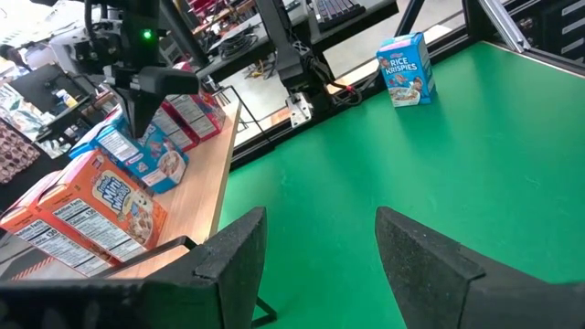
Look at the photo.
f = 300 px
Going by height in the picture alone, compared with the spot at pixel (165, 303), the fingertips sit higher.
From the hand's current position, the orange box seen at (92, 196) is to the left.
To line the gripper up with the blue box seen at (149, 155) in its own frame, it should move 22.1 centimetres to the left and 7.3 centimetres down.
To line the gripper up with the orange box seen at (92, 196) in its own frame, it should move 22.3 centimetres to the left and 7.9 centimetres down.
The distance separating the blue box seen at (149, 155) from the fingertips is 38.5 centimetres.
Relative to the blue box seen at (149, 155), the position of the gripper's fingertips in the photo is lower.
